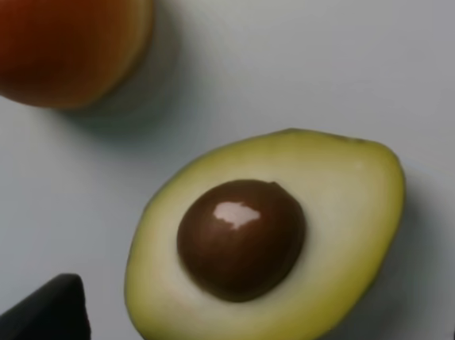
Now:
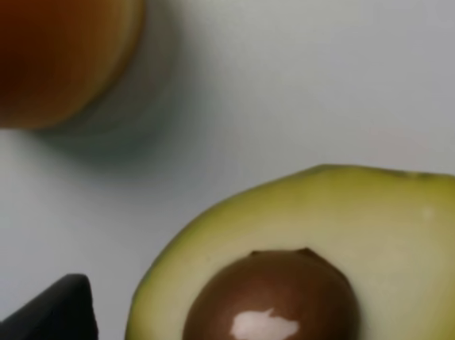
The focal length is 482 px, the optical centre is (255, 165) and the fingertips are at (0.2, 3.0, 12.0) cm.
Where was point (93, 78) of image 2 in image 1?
[113, 71]
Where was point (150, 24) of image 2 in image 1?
[157, 34]
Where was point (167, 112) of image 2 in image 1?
[169, 101]
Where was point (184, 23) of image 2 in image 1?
[184, 33]
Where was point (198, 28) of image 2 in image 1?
[195, 37]
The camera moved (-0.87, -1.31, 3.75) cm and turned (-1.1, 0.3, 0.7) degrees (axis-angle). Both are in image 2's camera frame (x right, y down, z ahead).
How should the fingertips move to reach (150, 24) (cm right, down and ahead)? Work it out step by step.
Same point in image 1: (157, 34)
Lens distortion: small
Without the rotation = (157, 34) rotated by (1.1, -0.3, -0.7) degrees = (152, 25)
Parallax in x = 152 - 150 = 2 px, too small to triangulate
Depth ~ 14.6 cm
Right of the camera = (x - centre x) * depth / focal length = (150 - 255) * 14.6 / 482 = -3.2 cm
Down from the camera = (y - centre y) * depth / focal length = (24 - 165) * 14.6 / 482 = -4.3 cm
Offset = (right, down, depth) - fingertips = (-3.2, -4.3, 14.6) - (0.2, 3.0, 12.0) = (-3.4, -7.3, 2.6) cm
Between the fingers? no
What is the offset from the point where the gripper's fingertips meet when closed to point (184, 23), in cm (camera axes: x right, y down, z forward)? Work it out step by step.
Same point in image 1: (184, 33)
Lens distortion: small
Without the rotation = (184, 33) rotated by (1.1, -0.3, -0.7) degrees = (179, 24)
Parallax in x = 179 - 184 = -5 px, too small to triangulate
Depth ~ 14.5 cm
Right of the camera = (x - centre x) * depth / focal length = (184 - 255) * 14.5 / 482 = -2.1 cm
Down from the camera = (y - centre y) * depth / focal length = (23 - 165) * 14.5 / 482 = -4.3 cm
Offset = (right, down, depth) - fingertips = (-2.1, -4.3, 14.5) - (0.2, 3.0, 12.0) = (-2.3, -7.3, 2.5) cm
Between the fingers? no
